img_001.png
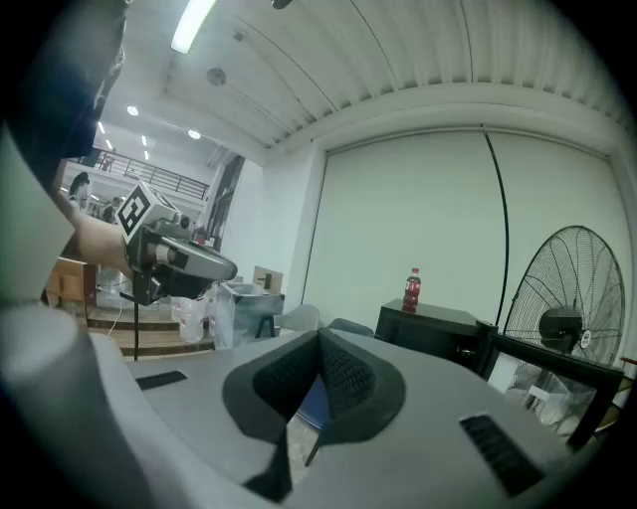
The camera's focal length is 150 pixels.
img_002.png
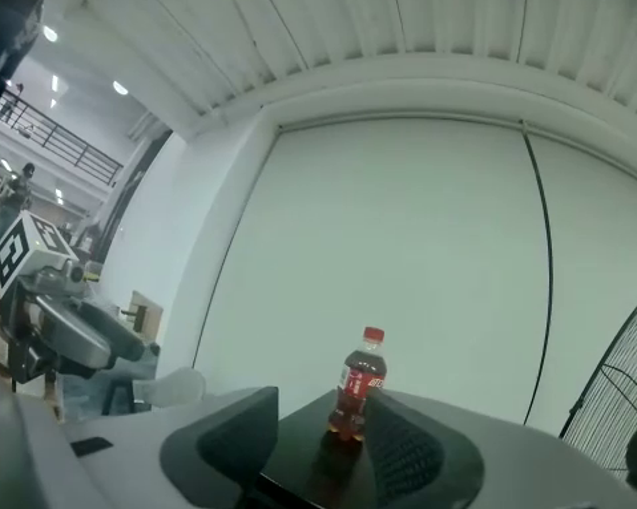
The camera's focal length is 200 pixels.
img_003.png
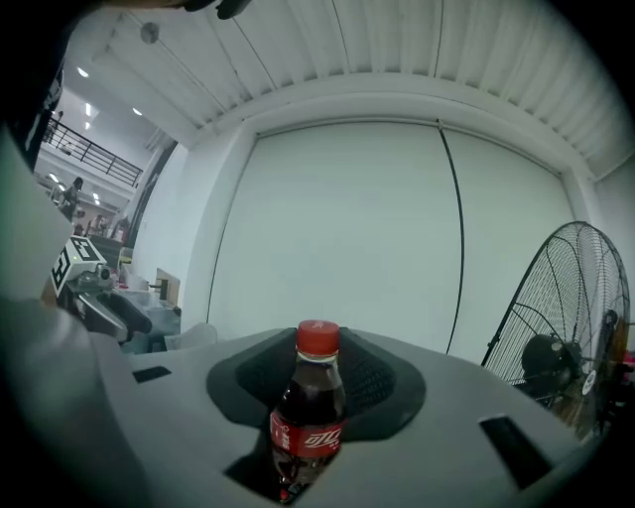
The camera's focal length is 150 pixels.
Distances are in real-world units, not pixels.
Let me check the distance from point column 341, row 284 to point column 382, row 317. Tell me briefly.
Best guess: 0.9 feet.
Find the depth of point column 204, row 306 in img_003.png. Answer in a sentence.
Point column 204, row 306 in img_003.png sits about 3.4 feet away.
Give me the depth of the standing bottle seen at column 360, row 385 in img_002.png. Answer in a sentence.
The depth is 0.7 feet.
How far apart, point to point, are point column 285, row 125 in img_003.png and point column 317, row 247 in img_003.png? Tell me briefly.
About 4.2 feet, straight-line.
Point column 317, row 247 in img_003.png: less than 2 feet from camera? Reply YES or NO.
NO.
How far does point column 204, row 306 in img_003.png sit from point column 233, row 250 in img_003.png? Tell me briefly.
About 1.8 feet, straight-line.
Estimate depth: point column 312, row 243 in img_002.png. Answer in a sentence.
I'd say 3.4 feet.
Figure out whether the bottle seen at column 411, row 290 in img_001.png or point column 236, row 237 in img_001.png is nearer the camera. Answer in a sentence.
The bottle seen at column 411, row 290 in img_001.png is closest.
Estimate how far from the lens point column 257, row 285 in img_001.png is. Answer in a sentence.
It's roughly 5.4 feet from the lens.
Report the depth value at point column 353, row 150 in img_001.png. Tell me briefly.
About 4.9 feet from the camera.
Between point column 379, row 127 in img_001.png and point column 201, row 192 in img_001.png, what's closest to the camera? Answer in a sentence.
Point column 379, row 127 in img_001.png is nearer.
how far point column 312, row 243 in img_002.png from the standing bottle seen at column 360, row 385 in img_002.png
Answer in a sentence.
It's about 2.8 feet.
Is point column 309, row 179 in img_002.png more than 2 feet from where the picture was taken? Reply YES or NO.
YES.
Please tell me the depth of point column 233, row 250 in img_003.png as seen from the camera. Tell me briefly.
3.5 feet or so.
